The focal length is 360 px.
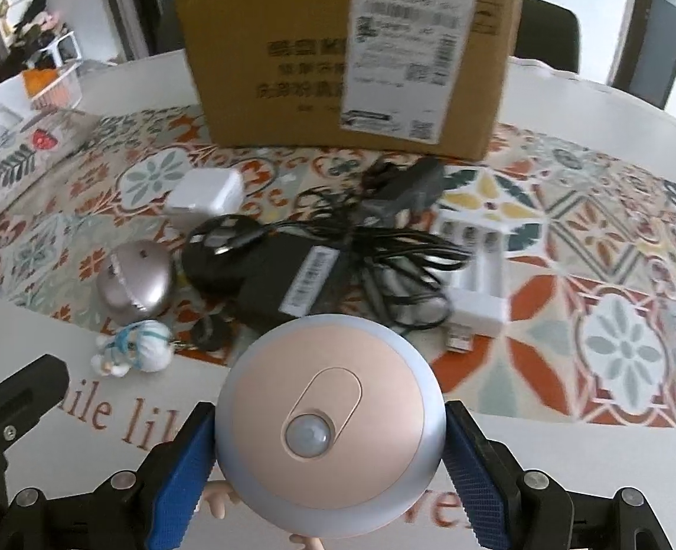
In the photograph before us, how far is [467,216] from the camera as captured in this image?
0.238 m

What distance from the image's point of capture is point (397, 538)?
4.88 inches

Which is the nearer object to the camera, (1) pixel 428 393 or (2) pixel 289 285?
(1) pixel 428 393

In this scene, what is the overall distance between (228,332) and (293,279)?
0.051 m

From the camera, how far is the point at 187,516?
0.074 meters

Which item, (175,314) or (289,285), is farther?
(175,314)

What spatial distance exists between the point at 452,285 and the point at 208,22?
0.241 meters

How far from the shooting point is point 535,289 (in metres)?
0.199

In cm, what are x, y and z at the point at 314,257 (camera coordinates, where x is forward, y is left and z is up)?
(17.6, 1.1, 0.9)

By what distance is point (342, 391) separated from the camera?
0.306 ft

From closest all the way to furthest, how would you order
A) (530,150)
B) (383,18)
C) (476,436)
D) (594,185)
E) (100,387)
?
(476,436)
(100,387)
(383,18)
(594,185)
(530,150)

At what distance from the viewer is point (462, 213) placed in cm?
24.0

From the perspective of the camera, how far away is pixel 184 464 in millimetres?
78

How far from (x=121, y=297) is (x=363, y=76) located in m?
0.212

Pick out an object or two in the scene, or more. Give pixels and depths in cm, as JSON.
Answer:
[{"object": "cardboard box", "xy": [347, 52], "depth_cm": 21.7}, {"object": "white battery charger", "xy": [476, 272], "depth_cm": 20.1}, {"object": "USB plug", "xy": [459, 339], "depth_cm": 17.6}]

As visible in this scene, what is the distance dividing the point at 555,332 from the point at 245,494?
0.181m

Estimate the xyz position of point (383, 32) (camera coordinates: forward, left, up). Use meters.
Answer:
(0.200, -0.030, 0.160)

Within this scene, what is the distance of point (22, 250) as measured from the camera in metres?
0.252
